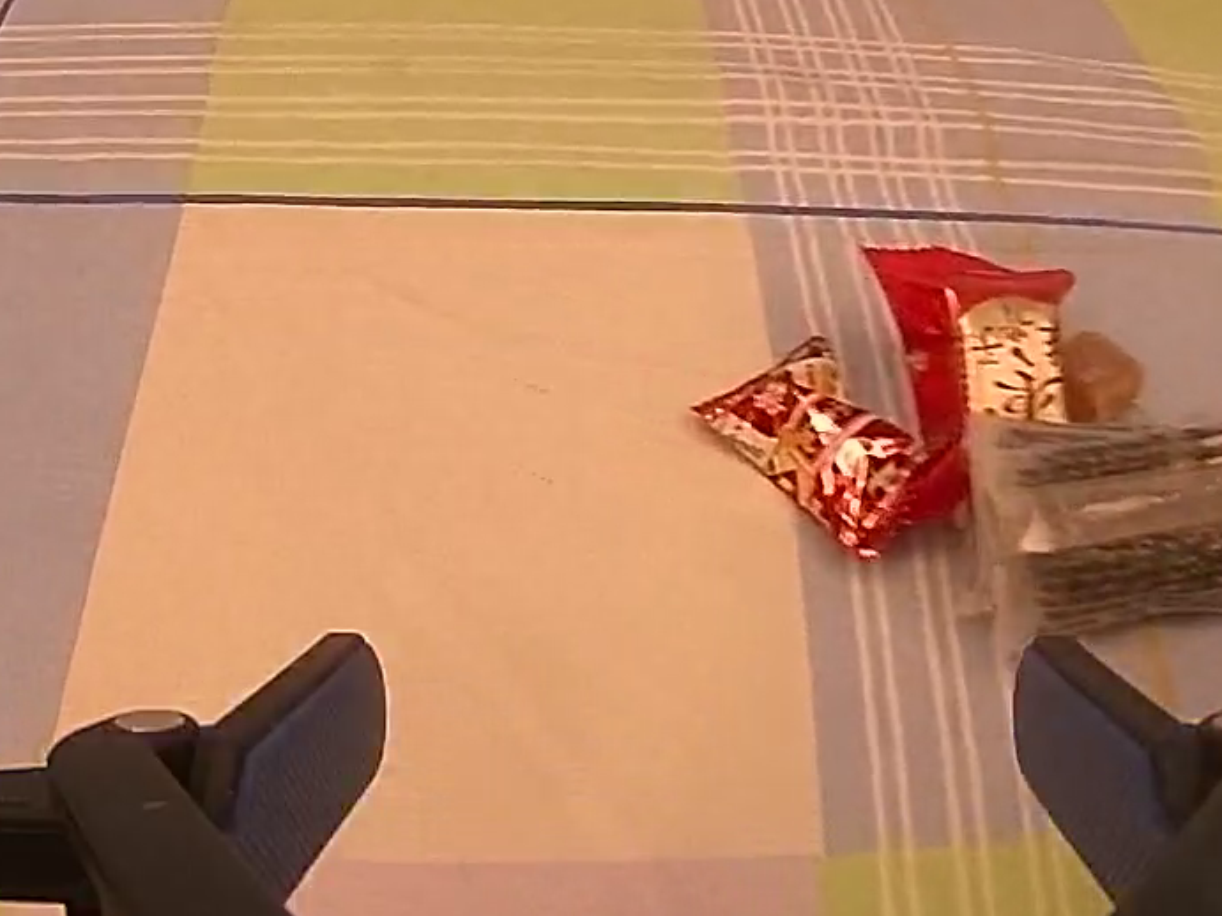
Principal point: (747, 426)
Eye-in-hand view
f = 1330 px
With the camera at the origin and axes x right, y down, z forward, what are the coordinates of the red-and-white packet in cm?

(6.0, -0.1, 28.2)

